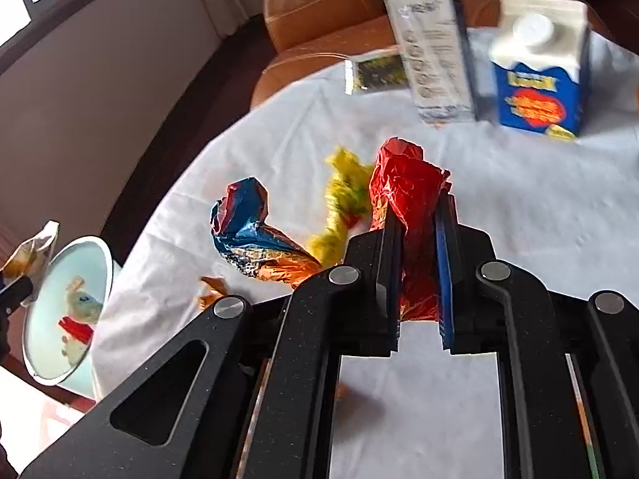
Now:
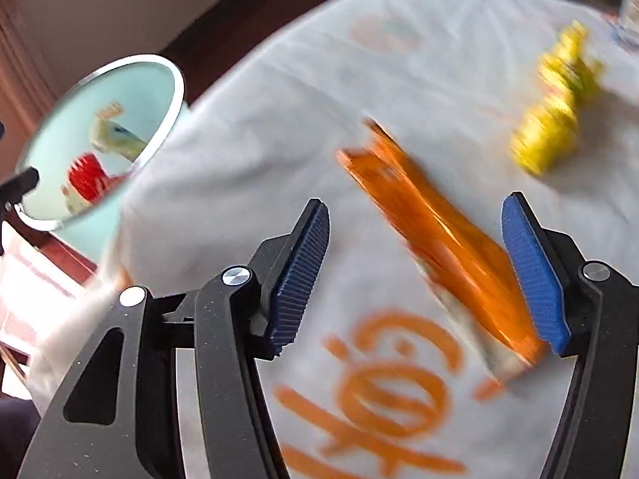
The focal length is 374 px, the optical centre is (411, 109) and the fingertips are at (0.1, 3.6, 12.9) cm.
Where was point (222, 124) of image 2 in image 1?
[132, 290]
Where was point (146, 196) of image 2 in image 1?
[100, 350]
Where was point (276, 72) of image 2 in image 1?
[157, 240]
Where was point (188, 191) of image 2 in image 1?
[121, 343]
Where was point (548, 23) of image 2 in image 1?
[354, 125]
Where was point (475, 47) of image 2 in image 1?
[290, 175]
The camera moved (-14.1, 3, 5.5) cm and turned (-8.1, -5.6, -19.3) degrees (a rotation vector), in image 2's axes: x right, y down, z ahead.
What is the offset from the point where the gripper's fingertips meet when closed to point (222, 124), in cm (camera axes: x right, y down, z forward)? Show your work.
Match in image 1: (132, 290)
Lens distortion: too large to triangulate
Depth ≈ 22.6 cm
Right of the camera ≈ -12.6 cm
Down from the camera ≈ 1.0 cm
Offset = (right, down, depth) − fingertips = (-12.6, 1.0, 22.6) − (0.1, 3.6, 12.9) = (-12.7, -2.6, 9.7) cm
Between the fingers? no
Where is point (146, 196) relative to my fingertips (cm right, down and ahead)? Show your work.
Match in image 1: (100, 350)
Lens distortion: too large to triangulate
Depth ≈ 17.3 cm
Right of the camera ≈ -15.4 cm
Down from the camera ≈ 5.1 cm
Offset = (right, down, depth) − fingertips = (-15.4, 5.1, 17.3) − (0.1, 3.6, 12.9) = (-15.5, 1.5, 4.4) cm
Between the fingers? no
